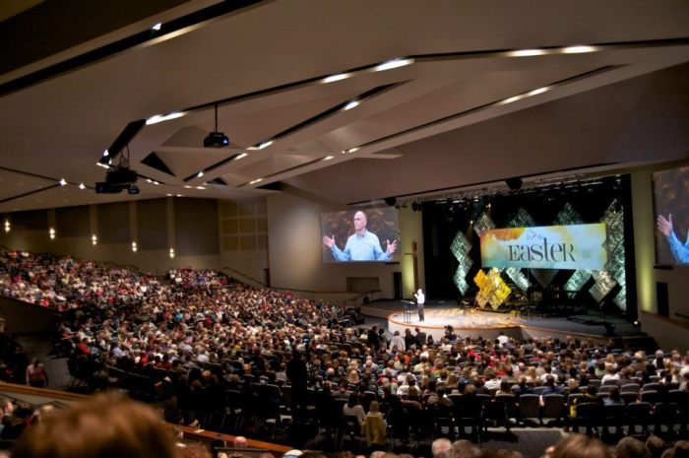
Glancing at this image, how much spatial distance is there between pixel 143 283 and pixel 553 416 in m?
20.3

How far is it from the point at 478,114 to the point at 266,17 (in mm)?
6553

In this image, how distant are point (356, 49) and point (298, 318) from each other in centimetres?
1323

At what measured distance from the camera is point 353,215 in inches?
978

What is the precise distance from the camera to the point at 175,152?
1500cm

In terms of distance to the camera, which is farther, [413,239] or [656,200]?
[413,239]

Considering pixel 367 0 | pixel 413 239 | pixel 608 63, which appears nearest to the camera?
pixel 367 0

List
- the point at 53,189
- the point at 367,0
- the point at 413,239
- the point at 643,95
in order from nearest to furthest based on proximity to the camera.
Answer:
the point at 367,0 < the point at 643,95 < the point at 53,189 < the point at 413,239

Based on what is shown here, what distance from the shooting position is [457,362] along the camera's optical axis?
35.7 ft

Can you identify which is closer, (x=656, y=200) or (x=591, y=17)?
(x=591, y=17)

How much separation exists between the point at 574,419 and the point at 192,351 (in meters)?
8.92

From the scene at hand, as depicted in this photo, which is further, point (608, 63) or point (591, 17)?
point (608, 63)

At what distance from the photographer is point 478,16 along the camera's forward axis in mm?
5578

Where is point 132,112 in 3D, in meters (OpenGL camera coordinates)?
(-3.42, 1.87, -8.16)

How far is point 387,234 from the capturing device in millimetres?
23953

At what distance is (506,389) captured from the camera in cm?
812

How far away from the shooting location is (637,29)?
5.98 meters

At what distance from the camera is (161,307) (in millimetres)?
18859

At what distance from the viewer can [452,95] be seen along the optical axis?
10.4 metres

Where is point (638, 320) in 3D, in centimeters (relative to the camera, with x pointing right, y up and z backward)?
(922, -287, -1586)

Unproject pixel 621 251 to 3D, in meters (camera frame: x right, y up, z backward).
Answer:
(9.44, -0.77, -17.22)

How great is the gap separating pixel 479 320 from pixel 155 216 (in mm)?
19782

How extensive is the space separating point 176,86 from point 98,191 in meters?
4.92
